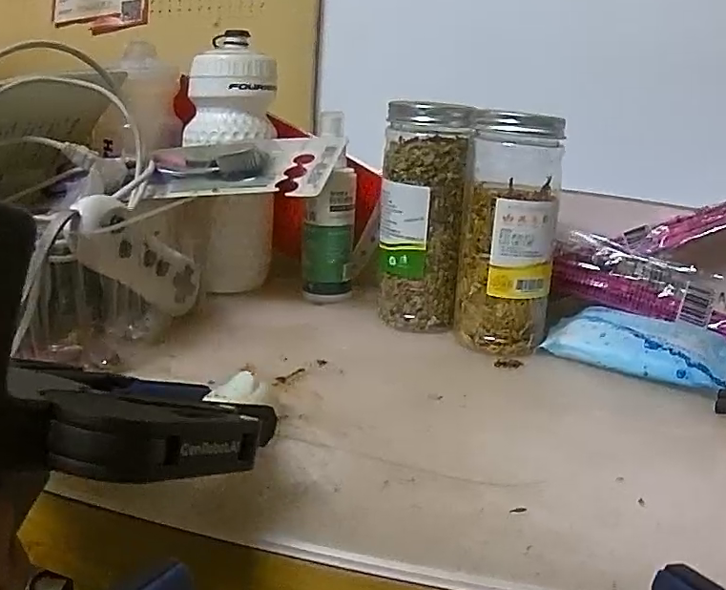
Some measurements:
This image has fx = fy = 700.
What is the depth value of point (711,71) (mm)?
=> 513 mm
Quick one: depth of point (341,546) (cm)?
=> 24.3 cm
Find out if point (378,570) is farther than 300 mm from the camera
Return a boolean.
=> false
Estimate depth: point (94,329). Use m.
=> 0.396 m
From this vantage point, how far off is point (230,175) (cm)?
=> 44.0 cm
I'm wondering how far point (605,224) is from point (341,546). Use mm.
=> 340 mm
